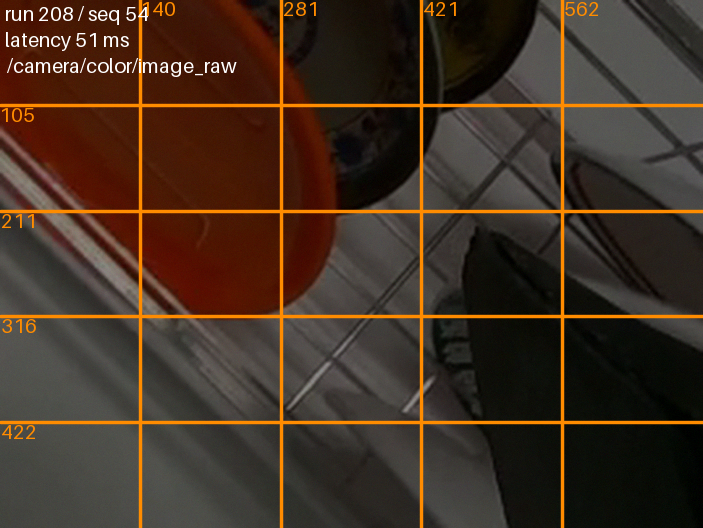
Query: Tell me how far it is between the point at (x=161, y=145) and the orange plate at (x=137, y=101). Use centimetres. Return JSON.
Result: {"value_cm": 1.6}
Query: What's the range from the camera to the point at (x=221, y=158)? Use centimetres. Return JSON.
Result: {"value_cm": 30.1}
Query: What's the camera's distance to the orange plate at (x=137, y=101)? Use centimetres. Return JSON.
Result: {"value_cm": 30.6}
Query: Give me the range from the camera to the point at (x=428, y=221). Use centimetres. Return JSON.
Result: {"value_cm": 42.8}
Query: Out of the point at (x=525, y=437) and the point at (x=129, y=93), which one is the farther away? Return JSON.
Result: {"value": "point at (x=129, y=93)"}
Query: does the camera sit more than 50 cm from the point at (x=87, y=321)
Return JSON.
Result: {"value": false}
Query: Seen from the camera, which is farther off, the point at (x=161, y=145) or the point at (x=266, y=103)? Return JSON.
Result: {"value": "point at (x=161, y=145)"}
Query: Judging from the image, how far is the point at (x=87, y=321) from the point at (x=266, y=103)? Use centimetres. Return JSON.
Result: {"value_cm": 16.7}
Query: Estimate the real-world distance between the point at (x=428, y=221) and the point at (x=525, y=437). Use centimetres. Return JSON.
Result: {"value_cm": 30.5}
